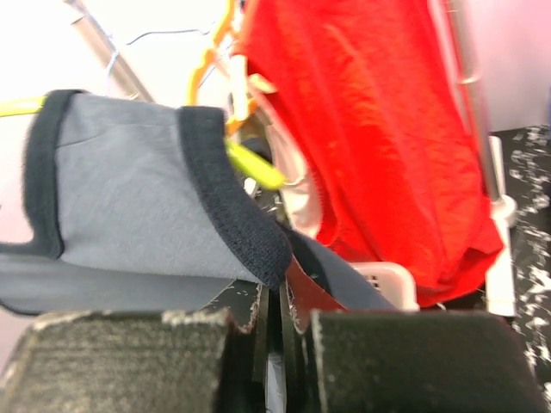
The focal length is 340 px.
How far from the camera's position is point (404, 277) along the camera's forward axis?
1.384ft

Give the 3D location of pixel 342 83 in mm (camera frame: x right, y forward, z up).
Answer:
(66, 348, 132)

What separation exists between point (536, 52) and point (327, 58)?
0.459 m

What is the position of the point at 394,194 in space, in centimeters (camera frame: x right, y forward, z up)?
(13.4, 39.0, 1.8)

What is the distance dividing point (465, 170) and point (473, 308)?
190 millimetres

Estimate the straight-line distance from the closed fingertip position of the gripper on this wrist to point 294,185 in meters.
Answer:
0.253

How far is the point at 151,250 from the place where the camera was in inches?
5.00

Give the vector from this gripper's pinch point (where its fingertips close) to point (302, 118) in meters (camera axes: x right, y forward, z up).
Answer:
(0.024, 0.174, 0.107)

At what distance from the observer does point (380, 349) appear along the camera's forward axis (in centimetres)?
3.1

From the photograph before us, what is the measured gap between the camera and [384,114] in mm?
366

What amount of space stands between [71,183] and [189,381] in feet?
0.452

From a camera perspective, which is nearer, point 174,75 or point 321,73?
point 321,73

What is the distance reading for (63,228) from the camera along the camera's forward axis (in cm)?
14.3

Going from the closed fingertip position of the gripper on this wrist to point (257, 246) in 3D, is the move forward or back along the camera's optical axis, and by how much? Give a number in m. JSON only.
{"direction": "back", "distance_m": 0.043}

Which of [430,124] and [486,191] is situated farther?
[486,191]

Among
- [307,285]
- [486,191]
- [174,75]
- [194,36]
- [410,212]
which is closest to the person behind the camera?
[307,285]

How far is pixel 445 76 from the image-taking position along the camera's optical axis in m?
0.440

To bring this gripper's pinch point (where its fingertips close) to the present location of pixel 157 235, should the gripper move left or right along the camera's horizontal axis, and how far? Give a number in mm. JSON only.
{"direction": "left", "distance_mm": 44}

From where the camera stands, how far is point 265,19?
28.0cm

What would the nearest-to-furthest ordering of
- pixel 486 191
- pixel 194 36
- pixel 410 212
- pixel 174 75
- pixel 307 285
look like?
1. pixel 307 285
2. pixel 410 212
3. pixel 486 191
4. pixel 194 36
5. pixel 174 75

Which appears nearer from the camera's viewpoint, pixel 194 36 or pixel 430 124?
pixel 430 124

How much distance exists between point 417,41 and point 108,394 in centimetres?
46.8

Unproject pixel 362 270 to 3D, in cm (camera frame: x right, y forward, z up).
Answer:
(11.3, 45.9, -8.2)

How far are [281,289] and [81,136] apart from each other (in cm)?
11.1

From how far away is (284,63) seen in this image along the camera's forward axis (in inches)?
11.66

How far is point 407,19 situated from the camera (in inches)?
15.26

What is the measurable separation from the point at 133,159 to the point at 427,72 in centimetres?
39.8
